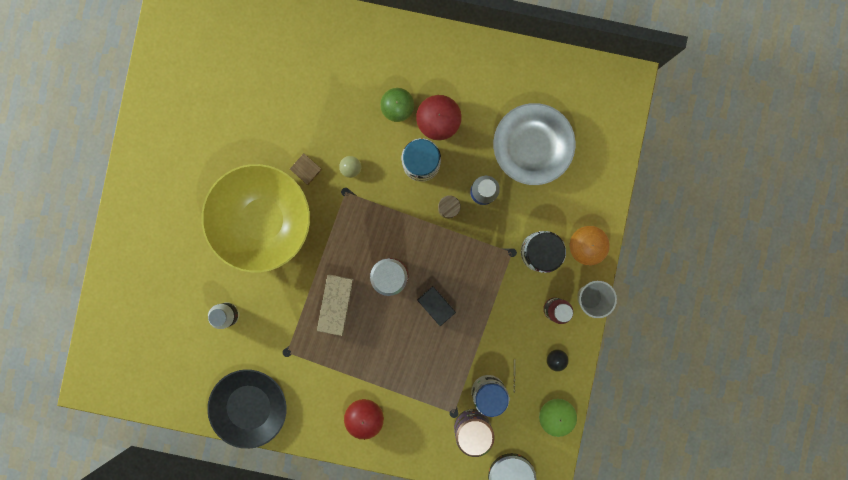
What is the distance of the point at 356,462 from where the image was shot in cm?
201.3

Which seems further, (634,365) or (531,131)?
(634,365)

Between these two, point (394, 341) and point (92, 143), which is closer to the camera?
point (394, 341)

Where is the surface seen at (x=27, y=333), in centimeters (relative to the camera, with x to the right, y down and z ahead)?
(-97.7, 23.0, 272.7)

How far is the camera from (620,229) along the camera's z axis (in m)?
2.017

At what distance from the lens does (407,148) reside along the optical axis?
1.890 metres

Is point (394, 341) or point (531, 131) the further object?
point (531, 131)

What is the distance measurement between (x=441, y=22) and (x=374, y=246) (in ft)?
1.727

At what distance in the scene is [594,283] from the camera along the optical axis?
6.366 ft

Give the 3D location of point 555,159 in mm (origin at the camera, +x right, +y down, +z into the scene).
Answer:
(239, -146, 2009)

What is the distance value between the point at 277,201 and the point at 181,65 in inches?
12.00

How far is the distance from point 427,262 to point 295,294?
0.398m

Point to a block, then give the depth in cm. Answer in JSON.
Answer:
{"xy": [436, 306], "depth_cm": 167.5}

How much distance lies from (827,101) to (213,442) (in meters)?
1.733

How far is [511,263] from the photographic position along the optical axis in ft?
6.616

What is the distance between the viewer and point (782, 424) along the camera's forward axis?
2.726 meters

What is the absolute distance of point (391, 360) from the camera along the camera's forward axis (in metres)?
1.703

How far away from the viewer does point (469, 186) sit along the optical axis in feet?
6.620

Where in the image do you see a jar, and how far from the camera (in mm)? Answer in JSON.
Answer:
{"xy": [490, 396], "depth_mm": 1894}
